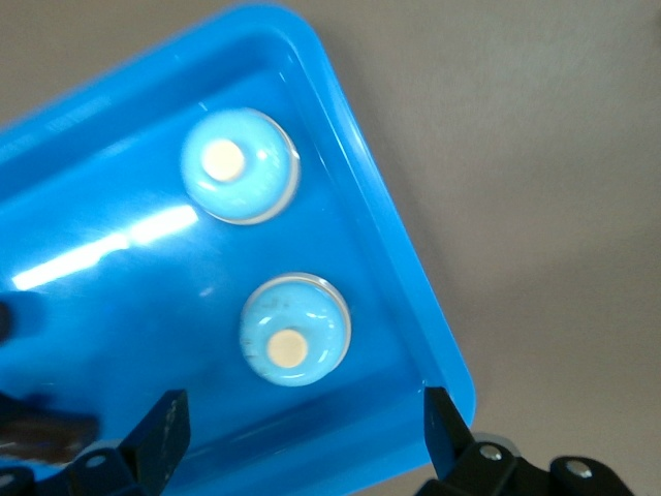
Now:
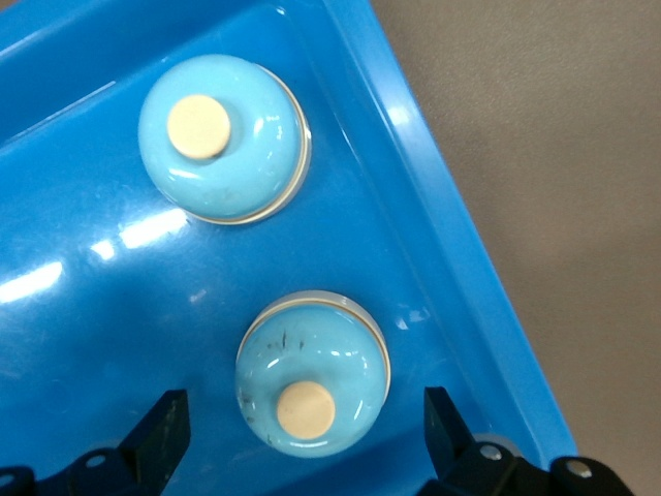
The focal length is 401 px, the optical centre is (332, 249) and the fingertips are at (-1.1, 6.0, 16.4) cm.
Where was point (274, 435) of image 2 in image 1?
[265, 367]
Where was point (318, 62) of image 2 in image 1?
[304, 110]
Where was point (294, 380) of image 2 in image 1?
[280, 329]
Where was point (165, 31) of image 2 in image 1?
[200, 89]
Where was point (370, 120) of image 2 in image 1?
[338, 153]
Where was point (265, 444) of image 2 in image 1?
[258, 377]
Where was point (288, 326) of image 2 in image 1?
[278, 294]
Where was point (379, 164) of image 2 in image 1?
[345, 183]
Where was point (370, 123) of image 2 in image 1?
[338, 155]
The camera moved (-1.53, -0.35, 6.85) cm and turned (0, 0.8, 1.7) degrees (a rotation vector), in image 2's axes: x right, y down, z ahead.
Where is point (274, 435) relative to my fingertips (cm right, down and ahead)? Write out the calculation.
Match in image 1: (265, 367)
Lens distortion: small
Corrected for the turn = (265, 367) rotated by (0, -0.8, -1.7) degrees = (263, 369)
Shift in y = 369 - 435 = -66 px
Pixels from centre = 369 - 249 = 120 px
Depth = (focal length * move down - pixels from centre * move ahead) / shift = (401 * (-0.35) - 120 * 6.85) / (-66) = (-140.35 - 822) / (-66) = -962.35 / (-66) = 14.6 cm
Right of the camera = (x - centre x) * depth / focal length = (274 - 332) * 14.6 / 401 = -2.1 cm
Down from the camera = (y - centre y) * depth / focal length = (435 - 249) * 14.6 / 401 = 6.8 cm
From the fingertips = (right, down, depth) - fingertips = (-2.1, 6.8, 14.6) - (-1.1, 6.0, 16.4) = (-1.0, 0.8, -1.8) cm
Would closing now pinch that exact spot? yes
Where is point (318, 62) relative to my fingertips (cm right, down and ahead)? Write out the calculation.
Match in image 1: (304, 110)
Lens distortion: small
Corrected for the turn = (304, 110) rotated by (0, -0.8, -1.7) degrees = (294, 111)
Shift in y = 111 - 62 = 49 px
Pixels from centre = 111 - 249 = -138 px
Depth = (focal length * move down - pixels from centre * move ahead) / shift = (401 * (-0.35) - (-138) * 6.85) / 49 = (-140.35 - (-945.3)) / 49 = 804.95 / 49 = 16.4 cm
Right of the camera = (x - centre x) * depth / focal length = (318 - 332) * 16.4 / 401 = -0.6 cm
Down from the camera = (y - centre y) * depth / focal length = (62 - 249) * 16.4 / 401 = -7.6 cm
From the fingertips = (right, down, depth) - fingertips = (-0.6, -7.6, 16.4) - (-1.1, 6.0, 16.4) = (0.5, -13.6, 0.0) cm
Would closing now pinch that exact spot? no
